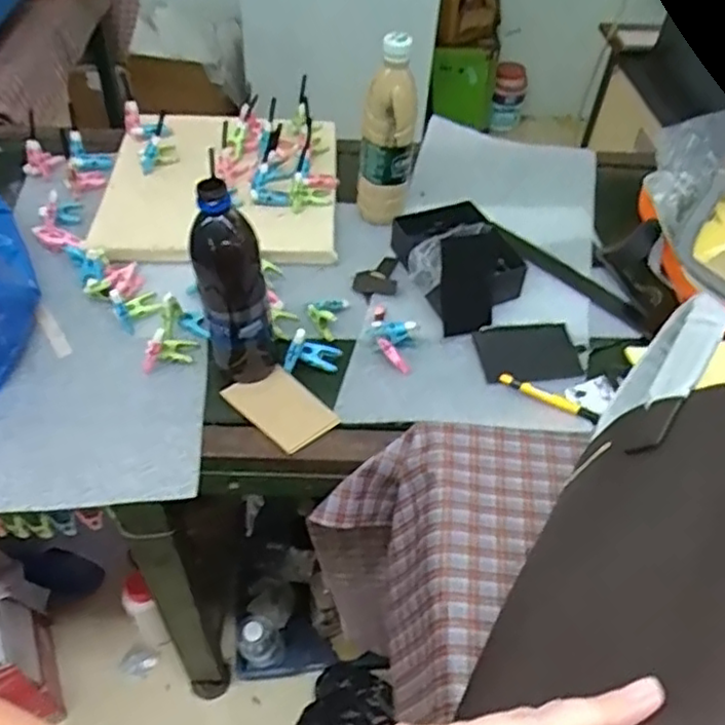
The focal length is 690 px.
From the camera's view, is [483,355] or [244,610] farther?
[244,610]

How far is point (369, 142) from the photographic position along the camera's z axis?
0.845 metres

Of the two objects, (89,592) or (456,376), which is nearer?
(456,376)

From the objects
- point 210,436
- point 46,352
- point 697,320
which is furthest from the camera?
point 46,352

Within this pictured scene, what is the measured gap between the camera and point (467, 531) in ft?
1.909

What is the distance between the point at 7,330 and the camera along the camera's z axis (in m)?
0.691

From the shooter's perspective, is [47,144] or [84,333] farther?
[47,144]

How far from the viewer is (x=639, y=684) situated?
235 mm

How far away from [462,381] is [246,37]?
5.657 ft

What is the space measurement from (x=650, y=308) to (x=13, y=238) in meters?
0.758

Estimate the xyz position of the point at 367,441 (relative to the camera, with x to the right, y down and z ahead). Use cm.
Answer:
(0.5, 7.7, 67.3)

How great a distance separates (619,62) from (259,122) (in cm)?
105.6

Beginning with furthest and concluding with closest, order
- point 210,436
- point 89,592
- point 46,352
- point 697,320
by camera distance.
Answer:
1. point 89,592
2. point 46,352
3. point 210,436
4. point 697,320

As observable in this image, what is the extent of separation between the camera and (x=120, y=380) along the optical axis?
2.347ft

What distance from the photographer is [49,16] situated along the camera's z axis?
1269 millimetres

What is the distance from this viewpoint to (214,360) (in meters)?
0.727

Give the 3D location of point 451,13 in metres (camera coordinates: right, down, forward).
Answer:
(0.301, -1.181, 2.332)

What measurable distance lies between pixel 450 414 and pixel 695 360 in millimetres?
266

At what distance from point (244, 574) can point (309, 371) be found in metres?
0.676

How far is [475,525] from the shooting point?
23.09 inches

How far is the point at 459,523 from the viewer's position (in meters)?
0.587

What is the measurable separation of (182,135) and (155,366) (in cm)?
41.9

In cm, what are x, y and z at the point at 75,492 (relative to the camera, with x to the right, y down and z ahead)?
(-25.3, 11.4, 60.7)
